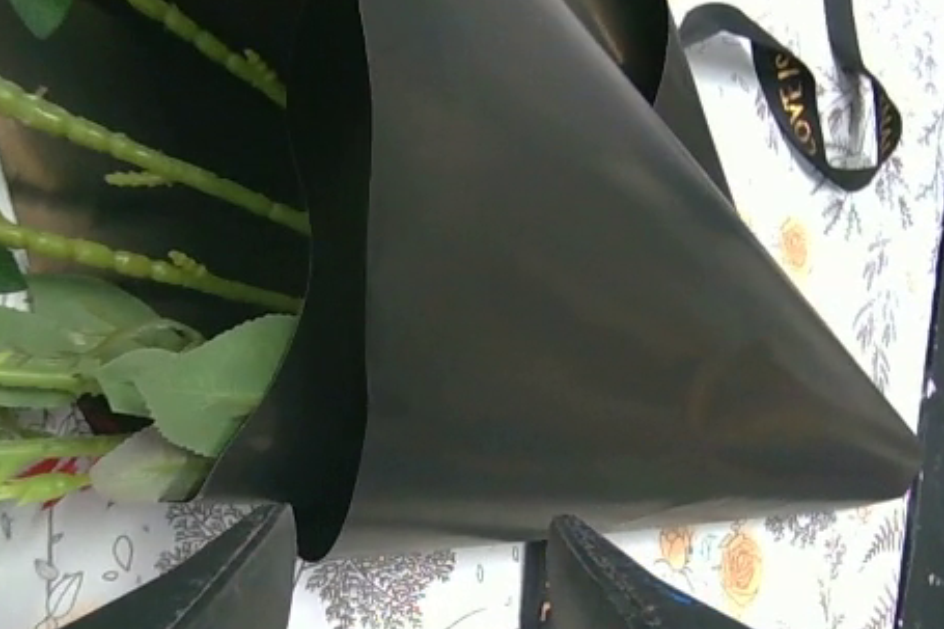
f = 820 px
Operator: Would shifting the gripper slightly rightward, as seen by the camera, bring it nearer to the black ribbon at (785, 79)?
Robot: yes
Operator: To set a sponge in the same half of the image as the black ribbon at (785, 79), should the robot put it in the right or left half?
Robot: right
